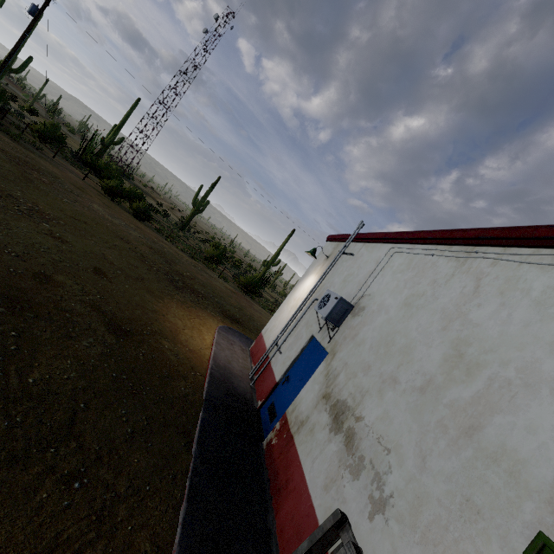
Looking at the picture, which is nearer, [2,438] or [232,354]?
[2,438]

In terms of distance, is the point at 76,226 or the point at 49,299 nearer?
the point at 49,299

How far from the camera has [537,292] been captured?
2.79 m

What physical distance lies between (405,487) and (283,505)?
2061 millimetres

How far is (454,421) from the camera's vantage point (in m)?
2.71

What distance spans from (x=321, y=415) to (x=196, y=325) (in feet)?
18.3

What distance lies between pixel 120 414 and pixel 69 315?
2333 millimetres

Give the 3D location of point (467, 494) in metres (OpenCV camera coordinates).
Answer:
(1.56, 1.79, 2.28)

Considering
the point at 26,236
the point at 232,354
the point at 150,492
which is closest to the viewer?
the point at 150,492

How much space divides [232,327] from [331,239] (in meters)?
5.22

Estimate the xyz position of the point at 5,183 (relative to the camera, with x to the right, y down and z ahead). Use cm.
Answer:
(-881, -302, 899)

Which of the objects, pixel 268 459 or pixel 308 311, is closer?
pixel 268 459

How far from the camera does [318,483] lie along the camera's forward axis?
3639 millimetres

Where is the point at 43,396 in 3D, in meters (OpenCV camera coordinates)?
(-2.84, 1.45, 3.37)

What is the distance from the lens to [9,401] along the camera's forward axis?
3.08 metres

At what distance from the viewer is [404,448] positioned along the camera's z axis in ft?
9.70

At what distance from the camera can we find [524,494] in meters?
2.01

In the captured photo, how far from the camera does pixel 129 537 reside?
2.68 m

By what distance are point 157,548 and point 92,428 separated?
1522 millimetres

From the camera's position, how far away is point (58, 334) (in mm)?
4469

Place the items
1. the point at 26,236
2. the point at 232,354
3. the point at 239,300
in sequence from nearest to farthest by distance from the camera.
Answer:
the point at 26,236, the point at 232,354, the point at 239,300

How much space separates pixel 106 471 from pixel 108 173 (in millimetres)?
31161

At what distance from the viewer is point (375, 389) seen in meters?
3.80
